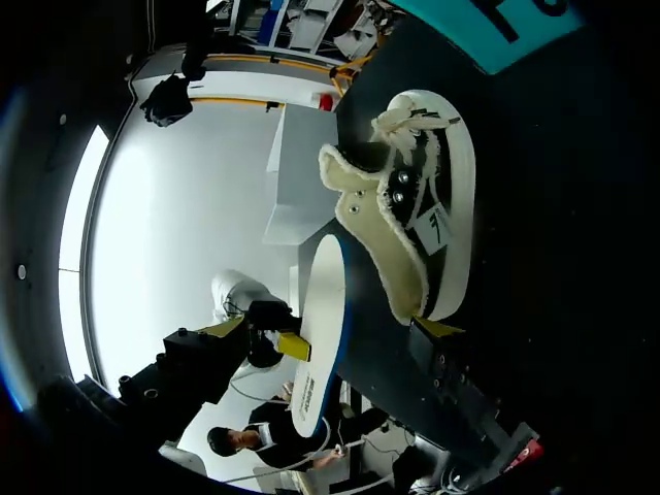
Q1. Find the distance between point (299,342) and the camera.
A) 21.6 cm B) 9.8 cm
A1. A)

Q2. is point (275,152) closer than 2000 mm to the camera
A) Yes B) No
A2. A)

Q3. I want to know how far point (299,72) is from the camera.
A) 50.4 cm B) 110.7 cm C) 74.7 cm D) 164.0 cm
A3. D)

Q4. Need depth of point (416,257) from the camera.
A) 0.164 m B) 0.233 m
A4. A)

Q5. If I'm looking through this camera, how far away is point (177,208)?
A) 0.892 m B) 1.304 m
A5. B)

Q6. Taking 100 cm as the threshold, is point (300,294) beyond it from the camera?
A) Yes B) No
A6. B)

